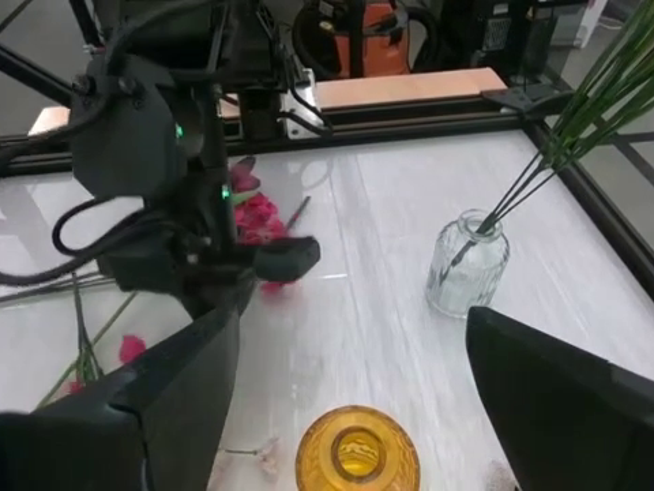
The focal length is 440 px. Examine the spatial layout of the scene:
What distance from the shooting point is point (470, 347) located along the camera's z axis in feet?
0.341

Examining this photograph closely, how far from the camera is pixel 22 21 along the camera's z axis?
10.108ft

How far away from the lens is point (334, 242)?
47.9 cm

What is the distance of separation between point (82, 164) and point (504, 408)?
24.0cm

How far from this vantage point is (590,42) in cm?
268.6

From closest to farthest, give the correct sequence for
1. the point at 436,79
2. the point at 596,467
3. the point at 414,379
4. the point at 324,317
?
the point at 596,467 < the point at 414,379 < the point at 324,317 < the point at 436,79

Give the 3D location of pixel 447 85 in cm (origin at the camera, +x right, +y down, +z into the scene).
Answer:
(18.9, -25.2, 70.0)

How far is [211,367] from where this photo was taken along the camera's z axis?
0.274 ft

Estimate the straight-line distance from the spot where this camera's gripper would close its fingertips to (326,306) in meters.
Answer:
0.315

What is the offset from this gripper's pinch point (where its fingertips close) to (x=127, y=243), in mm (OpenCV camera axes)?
(-132, -20, 161)

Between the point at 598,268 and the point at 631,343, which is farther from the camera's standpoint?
the point at 598,268

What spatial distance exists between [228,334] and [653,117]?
2.668m

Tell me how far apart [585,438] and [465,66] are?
7.463 feet

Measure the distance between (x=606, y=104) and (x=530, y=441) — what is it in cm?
24.8

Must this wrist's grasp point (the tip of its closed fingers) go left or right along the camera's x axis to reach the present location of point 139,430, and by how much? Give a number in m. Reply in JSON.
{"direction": "left", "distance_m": 0.032}

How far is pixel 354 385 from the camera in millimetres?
367

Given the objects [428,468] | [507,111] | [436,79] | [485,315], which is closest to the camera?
[485,315]

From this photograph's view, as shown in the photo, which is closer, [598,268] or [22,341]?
[22,341]

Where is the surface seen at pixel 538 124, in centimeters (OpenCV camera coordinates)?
(28.3, -16.1, 59.6)

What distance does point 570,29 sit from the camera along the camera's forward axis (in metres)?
2.010

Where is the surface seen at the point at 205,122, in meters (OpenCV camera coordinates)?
(-0.080, -0.081, 0.285)

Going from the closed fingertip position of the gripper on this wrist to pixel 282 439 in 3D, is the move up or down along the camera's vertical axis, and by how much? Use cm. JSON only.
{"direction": "down", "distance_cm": 13.1}

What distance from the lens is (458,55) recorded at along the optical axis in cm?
211.6

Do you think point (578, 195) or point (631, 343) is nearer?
point (631, 343)

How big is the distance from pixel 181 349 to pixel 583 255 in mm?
478

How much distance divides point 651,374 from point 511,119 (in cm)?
36.9

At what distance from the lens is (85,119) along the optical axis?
22.9 cm
